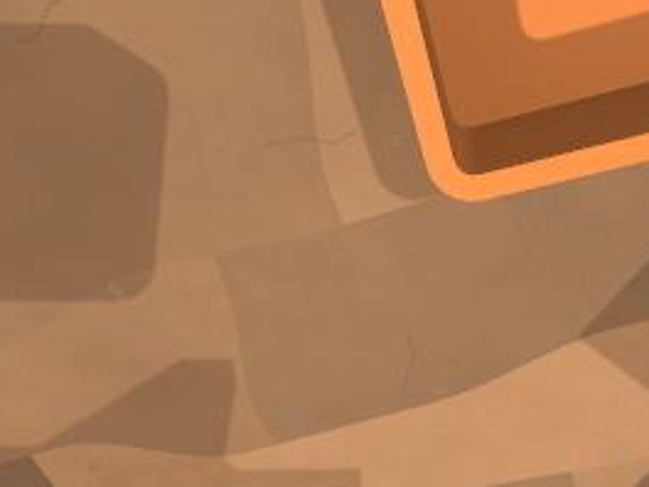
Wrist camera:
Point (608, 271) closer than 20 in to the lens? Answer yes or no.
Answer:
Yes
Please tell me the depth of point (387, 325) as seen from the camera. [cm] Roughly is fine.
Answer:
Approx. 21 cm
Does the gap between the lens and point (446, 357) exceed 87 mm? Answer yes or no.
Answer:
Yes
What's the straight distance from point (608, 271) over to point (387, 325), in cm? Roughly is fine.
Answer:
Approx. 6 cm
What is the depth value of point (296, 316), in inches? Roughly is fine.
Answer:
Approx. 8 in
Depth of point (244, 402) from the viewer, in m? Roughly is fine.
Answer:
Approx. 0.23 m
